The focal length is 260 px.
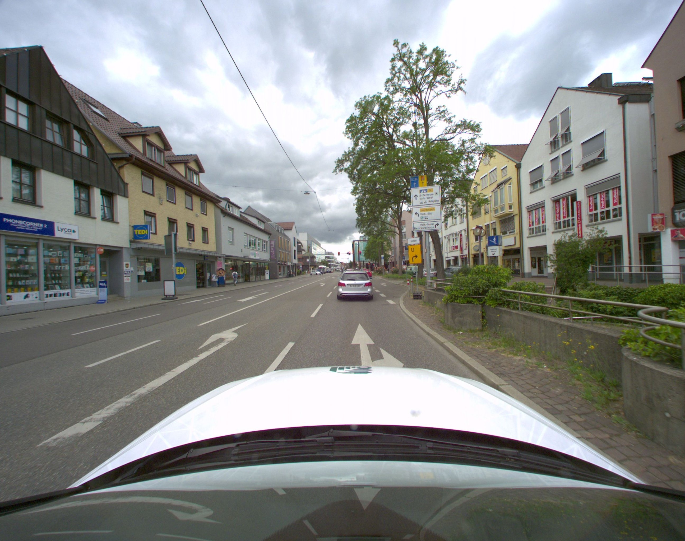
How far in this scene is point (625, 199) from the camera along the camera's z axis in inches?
651

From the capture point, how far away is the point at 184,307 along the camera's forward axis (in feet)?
38.3

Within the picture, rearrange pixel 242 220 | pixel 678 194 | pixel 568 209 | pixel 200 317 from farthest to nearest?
pixel 242 220, pixel 568 209, pixel 678 194, pixel 200 317

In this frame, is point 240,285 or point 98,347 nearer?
point 98,347

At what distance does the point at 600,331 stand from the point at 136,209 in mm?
22131

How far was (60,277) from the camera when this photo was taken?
12578 millimetres

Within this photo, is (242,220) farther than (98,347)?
Yes

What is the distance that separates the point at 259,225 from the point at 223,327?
3654 cm

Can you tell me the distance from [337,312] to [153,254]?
52.0 feet

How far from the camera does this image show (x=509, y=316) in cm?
493

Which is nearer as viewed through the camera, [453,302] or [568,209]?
[453,302]

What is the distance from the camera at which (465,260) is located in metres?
44.8

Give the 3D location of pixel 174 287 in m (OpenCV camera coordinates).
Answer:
(-10.33, 1.09, 15.29)

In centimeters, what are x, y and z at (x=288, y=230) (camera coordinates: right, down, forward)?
(-1444, -922, 6267)

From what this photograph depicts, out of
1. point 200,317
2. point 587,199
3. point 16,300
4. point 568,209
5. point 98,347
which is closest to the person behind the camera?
point 98,347

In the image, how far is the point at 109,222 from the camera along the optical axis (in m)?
14.7

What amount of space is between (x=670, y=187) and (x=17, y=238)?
29.3m

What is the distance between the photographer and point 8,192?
1028 centimetres

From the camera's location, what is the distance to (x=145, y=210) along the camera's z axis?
57.1 feet

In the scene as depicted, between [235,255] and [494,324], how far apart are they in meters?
30.4

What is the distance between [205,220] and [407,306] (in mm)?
22617

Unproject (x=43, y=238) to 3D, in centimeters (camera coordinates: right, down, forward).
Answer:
(-1352, -133, 1139)

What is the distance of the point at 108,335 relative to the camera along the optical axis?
6.29 meters
